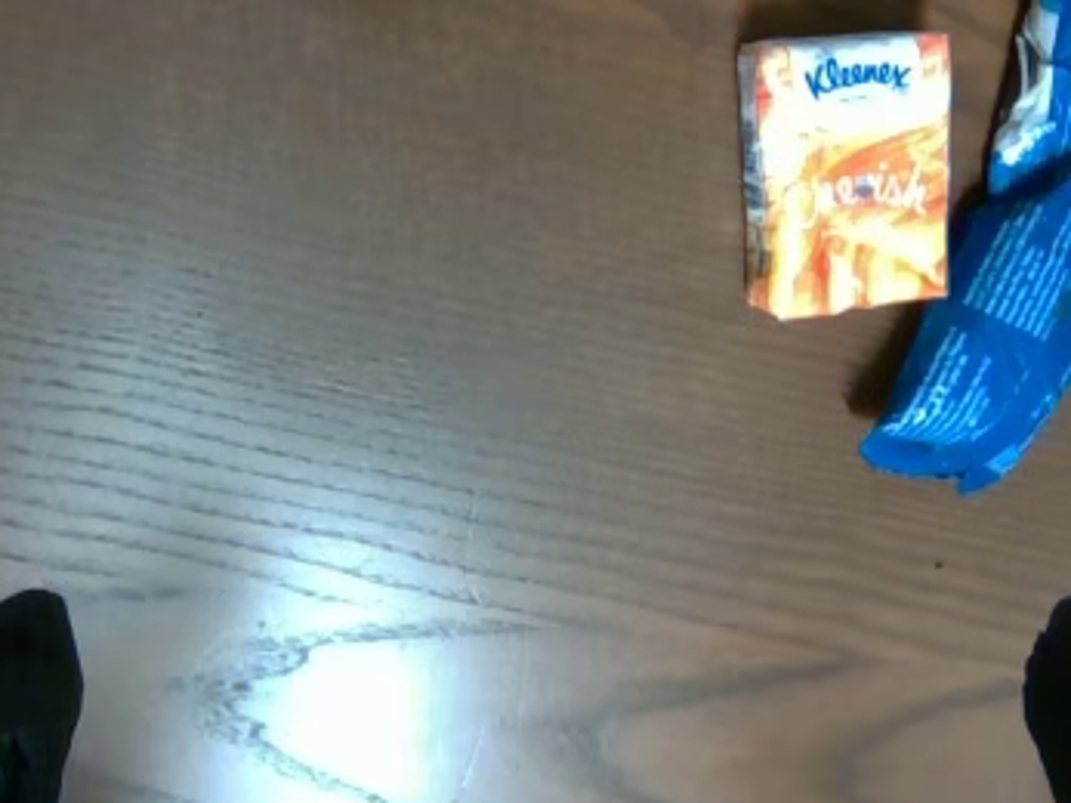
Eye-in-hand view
The orange pack at pixel (844, 97) measures 5.5 cm across.
